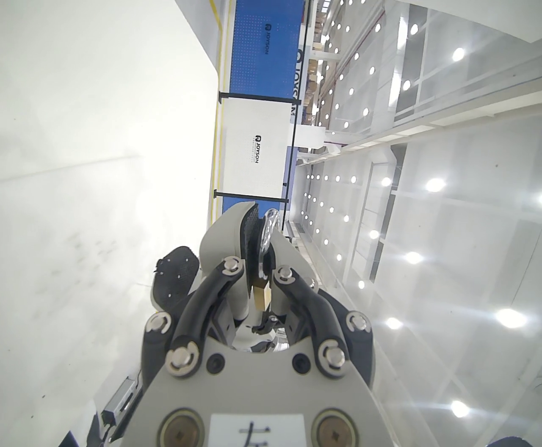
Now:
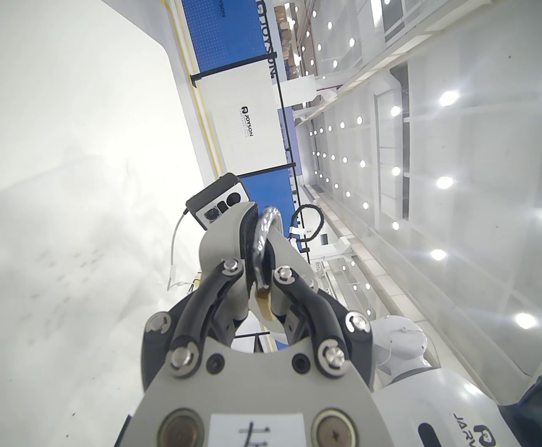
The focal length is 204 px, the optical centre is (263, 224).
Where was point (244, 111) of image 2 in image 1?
[257, 139]
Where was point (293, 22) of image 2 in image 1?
[321, 77]
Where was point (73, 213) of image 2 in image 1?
[108, 204]
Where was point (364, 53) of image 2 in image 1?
[373, 124]
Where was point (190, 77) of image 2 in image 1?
[219, 93]
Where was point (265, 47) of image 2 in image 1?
[293, 92]
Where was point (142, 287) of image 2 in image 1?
[135, 285]
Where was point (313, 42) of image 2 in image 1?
[333, 100]
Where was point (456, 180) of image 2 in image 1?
[424, 259]
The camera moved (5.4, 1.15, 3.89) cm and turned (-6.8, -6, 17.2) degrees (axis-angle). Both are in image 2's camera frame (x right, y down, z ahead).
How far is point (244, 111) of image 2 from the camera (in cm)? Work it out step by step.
Match in image 1: (257, 139)
Lens distortion: small
Without the rotation = (257, 139) rotated by (6.8, 6, -17.2) degrees = (248, 113)
Parallax in x = 248 - 244 = 4 px, too small to triangulate
Depth by eye: about 255.8 cm
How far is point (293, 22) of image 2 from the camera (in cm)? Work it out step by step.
Match in image 1: (321, 77)
Lens distortion: too large to triangulate
Depth by eye: about 602.4 cm
